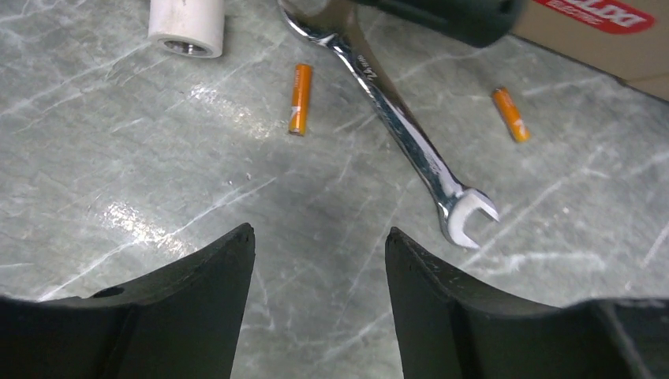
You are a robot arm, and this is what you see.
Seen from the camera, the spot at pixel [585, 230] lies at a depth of 282 millimeters.
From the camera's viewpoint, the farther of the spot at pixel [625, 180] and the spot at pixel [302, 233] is the spot at pixel [625, 180].
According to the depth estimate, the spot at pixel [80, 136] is 198 millimeters from the camera.
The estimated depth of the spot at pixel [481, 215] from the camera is 260 millimeters.
